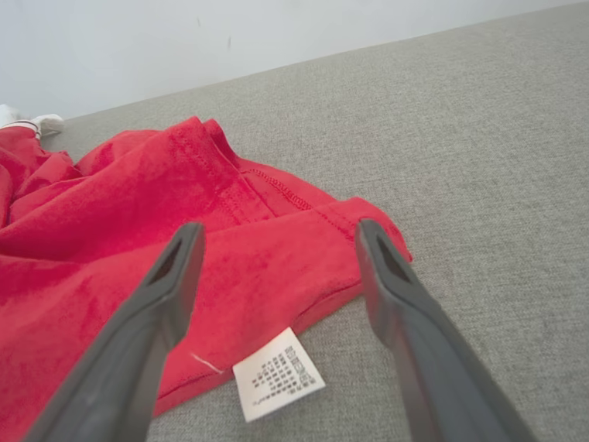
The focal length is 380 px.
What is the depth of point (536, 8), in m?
0.518
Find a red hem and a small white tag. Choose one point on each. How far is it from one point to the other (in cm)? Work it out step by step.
Red hem: at (293, 263), depth ≈ 16.5 cm
Small white tag: at (276, 374), depth ≈ 13.6 cm
Difference across the image ≈ 3.7 cm
Depth difference = 16.5 - 13.6 = 2.9 cm
Total distance = √(difference across the image² + depth difference²) = √(3.7² + 2.9²) = 4.7 cm
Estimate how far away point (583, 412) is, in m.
0.118
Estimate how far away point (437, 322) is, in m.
0.077
